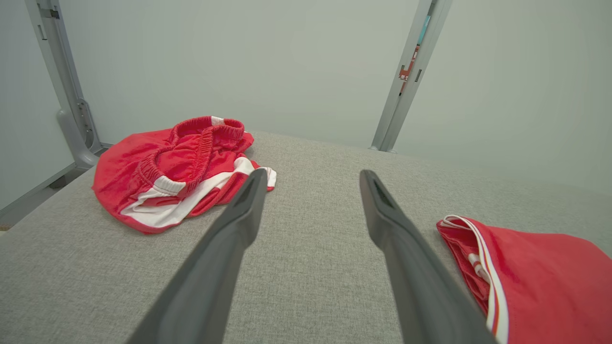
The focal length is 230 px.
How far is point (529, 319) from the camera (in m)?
0.179
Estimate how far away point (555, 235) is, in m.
0.263
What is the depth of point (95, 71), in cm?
69.0
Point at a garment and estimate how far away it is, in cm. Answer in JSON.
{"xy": [175, 171], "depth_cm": 24.5}
